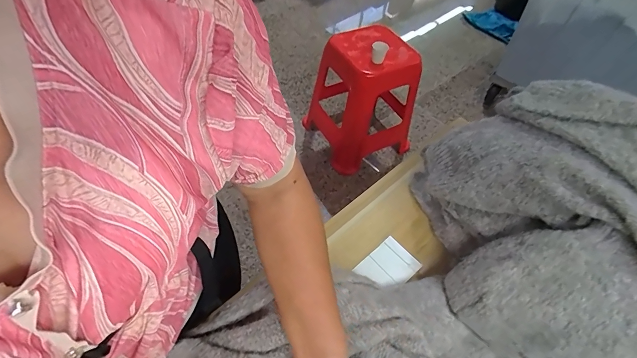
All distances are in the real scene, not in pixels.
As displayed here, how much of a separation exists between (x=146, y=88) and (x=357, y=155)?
1.400 metres

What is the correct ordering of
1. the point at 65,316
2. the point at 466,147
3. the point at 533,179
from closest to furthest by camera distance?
1. the point at 65,316
2. the point at 533,179
3. the point at 466,147

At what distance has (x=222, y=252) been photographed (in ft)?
1.959

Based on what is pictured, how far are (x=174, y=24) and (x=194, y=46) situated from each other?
0.64 inches

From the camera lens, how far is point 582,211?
1.420 ft

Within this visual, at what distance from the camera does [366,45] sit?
4.365 feet

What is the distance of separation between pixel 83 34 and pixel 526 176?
1.650 feet

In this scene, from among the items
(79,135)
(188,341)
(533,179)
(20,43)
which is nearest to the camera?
(20,43)

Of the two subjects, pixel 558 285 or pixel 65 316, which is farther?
pixel 558 285

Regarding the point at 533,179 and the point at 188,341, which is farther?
the point at 533,179

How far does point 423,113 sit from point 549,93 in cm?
139.3

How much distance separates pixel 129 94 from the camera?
0.195 meters

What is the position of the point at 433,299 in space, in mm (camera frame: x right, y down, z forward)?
(176, 184, 526)

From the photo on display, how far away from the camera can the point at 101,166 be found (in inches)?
7.70

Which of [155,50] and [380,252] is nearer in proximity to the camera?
[155,50]

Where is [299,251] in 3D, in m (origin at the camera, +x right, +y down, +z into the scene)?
(-0.020, 0.076, 0.359)

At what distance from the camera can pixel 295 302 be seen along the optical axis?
35.6cm

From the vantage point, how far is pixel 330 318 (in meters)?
0.351

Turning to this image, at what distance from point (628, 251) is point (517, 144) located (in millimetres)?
185

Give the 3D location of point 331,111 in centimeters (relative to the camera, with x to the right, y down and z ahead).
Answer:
(7.0, -36.4, 184.8)

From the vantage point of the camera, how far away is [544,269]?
0.451 m

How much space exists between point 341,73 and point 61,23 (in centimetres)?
124.5

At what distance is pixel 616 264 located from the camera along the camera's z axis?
42.7cm
